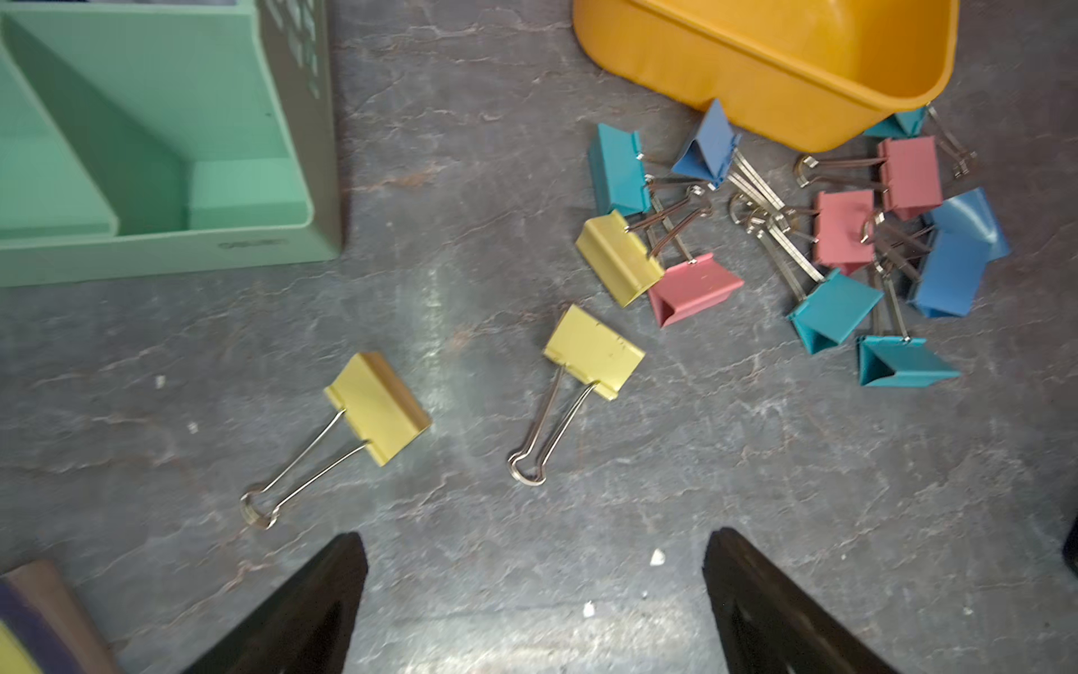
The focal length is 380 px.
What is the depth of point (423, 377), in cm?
22.1
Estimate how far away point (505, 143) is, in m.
0.253
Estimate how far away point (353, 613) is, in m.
0.091
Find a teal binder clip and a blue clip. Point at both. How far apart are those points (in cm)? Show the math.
Teal binder clip: at (900, 363), depth ≈ 25.3 cm
Blue clip: at (615, 162), depth ≈ 24.0 cm
Offset across the image ≈ 22.9 cm
Depth offset = 25.3 − 24.0 = 1.3 cm
Total distance = √(offset across the image² + depth offset²) = √(22.9² + 1.3²) = 22.9 cm
